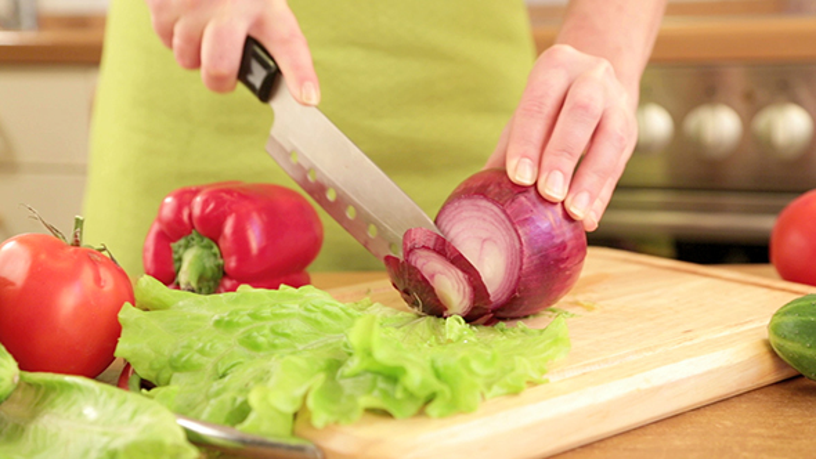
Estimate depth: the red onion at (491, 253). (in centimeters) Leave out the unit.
65.3
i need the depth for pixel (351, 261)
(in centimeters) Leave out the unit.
88.1
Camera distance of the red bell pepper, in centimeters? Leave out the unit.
74.0
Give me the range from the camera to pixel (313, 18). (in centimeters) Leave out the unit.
87.6
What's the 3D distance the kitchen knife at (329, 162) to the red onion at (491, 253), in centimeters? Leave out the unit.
10.7
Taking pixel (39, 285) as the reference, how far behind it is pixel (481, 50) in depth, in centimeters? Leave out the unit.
32.9
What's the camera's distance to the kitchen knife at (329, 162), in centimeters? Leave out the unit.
70.3
